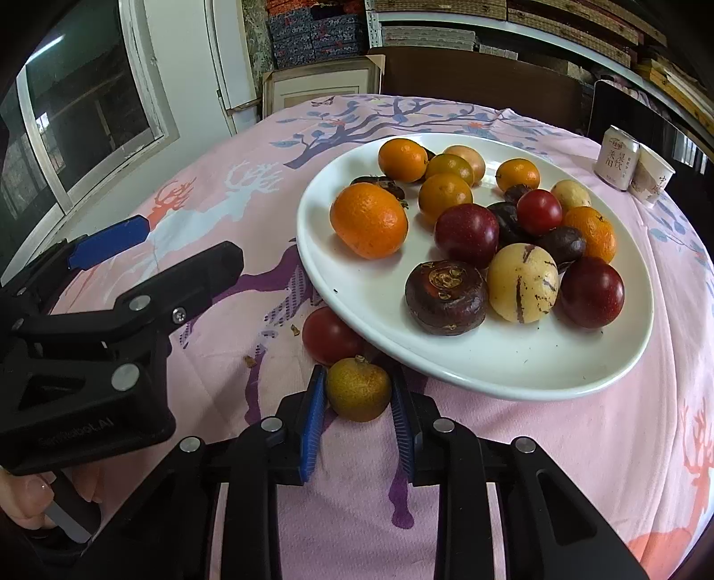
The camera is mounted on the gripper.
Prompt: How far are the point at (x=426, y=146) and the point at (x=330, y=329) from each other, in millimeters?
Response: roughly 204 millimeters

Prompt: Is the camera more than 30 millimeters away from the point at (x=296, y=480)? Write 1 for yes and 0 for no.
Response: 1

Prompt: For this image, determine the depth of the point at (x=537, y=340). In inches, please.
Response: roughly 4.9 inches

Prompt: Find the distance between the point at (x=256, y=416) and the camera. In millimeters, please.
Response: roughly 122 millimeters

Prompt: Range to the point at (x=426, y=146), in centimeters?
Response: roughly 22.4 centimeters

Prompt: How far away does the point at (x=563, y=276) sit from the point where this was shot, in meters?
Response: roughly 0.124 meters

